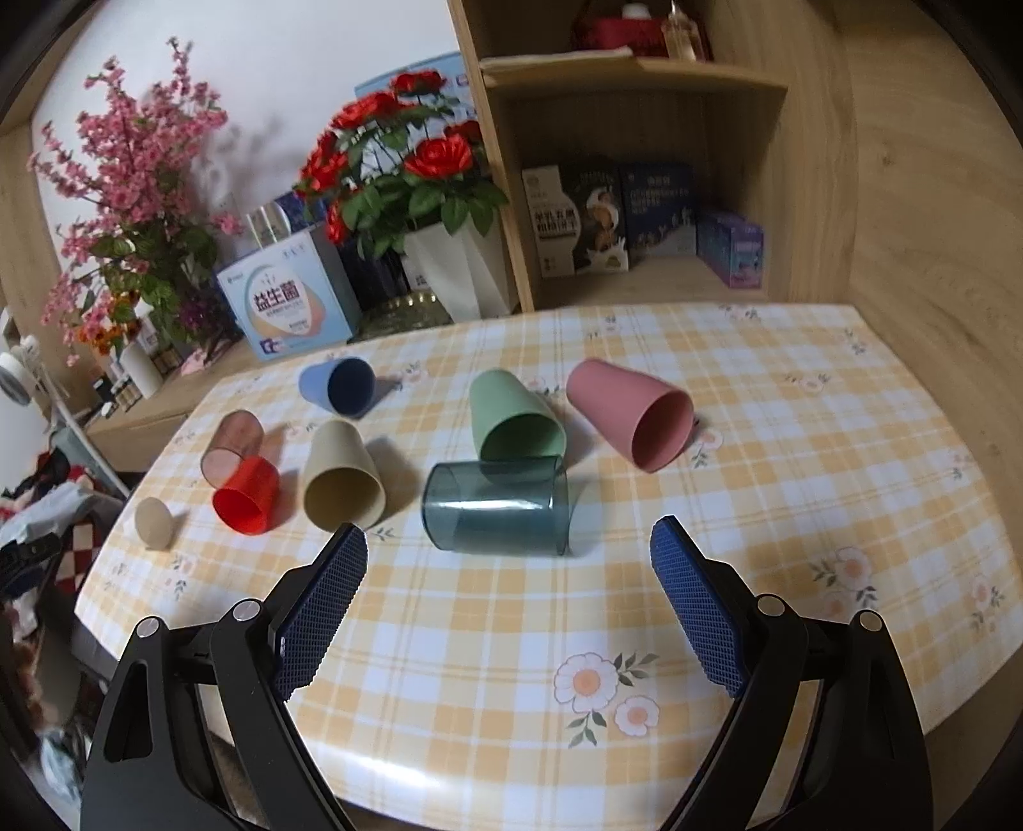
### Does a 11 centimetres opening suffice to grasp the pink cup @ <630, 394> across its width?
yep

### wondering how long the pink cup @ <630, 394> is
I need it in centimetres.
Estimated 11.9 centimetres.

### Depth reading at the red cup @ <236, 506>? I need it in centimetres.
The depth is 34.7 centimetres.

